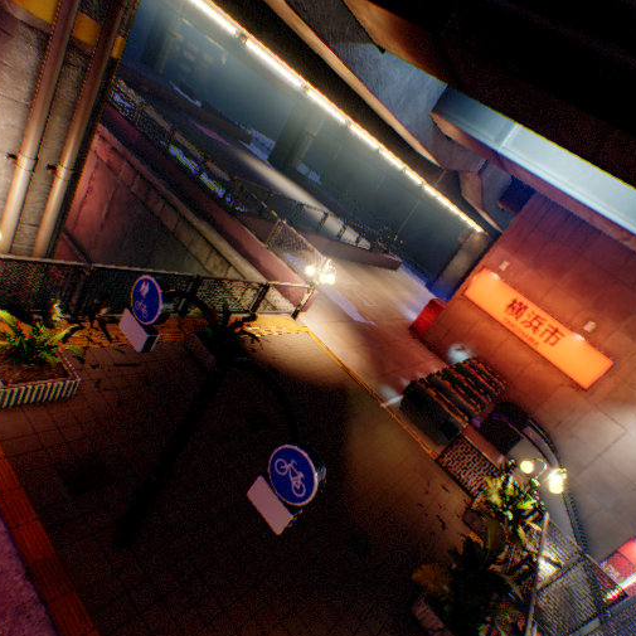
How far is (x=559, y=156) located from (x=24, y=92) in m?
11.3

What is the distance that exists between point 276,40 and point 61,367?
798 centimetres

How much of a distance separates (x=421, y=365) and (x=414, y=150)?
341 inches

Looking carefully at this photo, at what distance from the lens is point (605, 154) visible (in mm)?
6342

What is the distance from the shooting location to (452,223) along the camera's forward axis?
44.1 metres

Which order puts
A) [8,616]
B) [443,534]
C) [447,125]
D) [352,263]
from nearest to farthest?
[8,616], [443,534], [447,125], [352,263]

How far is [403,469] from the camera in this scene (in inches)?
393

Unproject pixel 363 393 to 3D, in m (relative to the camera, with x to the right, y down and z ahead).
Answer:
(1.44, 2.36, 12.24)

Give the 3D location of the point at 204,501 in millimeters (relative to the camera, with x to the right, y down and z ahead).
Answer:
(-1776, 2936, 6389)

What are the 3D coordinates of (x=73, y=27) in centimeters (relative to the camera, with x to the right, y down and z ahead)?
(-329, -394, 602)

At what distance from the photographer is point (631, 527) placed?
1522cm

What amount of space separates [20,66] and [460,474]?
12677mm

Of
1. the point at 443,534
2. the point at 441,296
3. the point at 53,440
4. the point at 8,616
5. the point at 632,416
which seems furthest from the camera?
the point at 441,296

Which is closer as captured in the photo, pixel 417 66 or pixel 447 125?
pixel 417 66

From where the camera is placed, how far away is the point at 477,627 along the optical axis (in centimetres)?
541

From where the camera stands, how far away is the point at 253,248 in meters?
15.9

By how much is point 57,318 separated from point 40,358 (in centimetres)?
68

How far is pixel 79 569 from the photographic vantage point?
4.82 metres

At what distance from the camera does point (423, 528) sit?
8.50 meters

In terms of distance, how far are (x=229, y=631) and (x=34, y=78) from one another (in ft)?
26.7

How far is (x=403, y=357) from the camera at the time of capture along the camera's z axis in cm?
1693

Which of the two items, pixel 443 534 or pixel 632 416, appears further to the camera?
pixel 632 416

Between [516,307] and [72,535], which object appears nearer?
[72,535]
